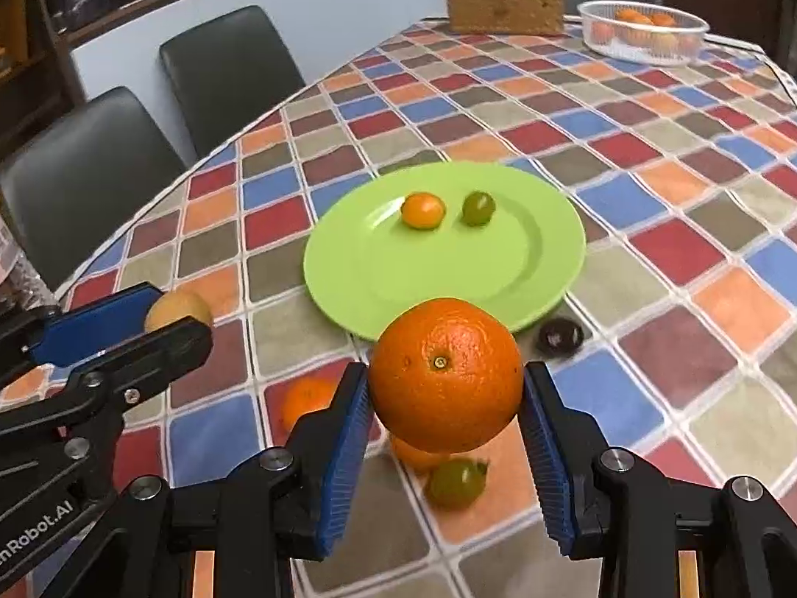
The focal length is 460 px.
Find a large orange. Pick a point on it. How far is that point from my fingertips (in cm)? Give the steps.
Where the fingertips would meet: pixel (449, 376), depth ≈ 12.9 cm
Large orange: pixel (444, 367), depth ≈ 10.2 cm
Ahead = object depth − fingertip depth = 10.2 − 12.9 = -2.7 cm
Right of the fingertips ≈ -0.1 cm
Down from the fingertips ≈ -1.0 cm
Straight-line distance = √(ahead² + right² + down²) = √((-2.7)² + (-0.1)² + (-1.0)²) = 2.9 cm
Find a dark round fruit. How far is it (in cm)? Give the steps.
Location: (558, 336)
Edges: (537, 336), (584, 336)
Size in the image = 584 − 537 = 47 px
Real size ≈ 2.9 cm
Depth = focal length × real size / size in the image = 460 × 2.9 / 47 = 28.4 cm
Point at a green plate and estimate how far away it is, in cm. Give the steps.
Location: (371, 266)
Edges: (304, 256), (584, 240)
Size in the image = √((584 − 304)² + (256 − 240)²) = 280 px
Real size ≈ 21.4 cm
Depth = focal length × real size / size in the image = 460 × 21.4 / 280 = 35.2 cm
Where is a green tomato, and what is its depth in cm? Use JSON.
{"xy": [457, 483], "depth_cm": 19.8}
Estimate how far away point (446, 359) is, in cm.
10.3
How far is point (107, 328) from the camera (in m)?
0.131
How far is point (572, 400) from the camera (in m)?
0.249
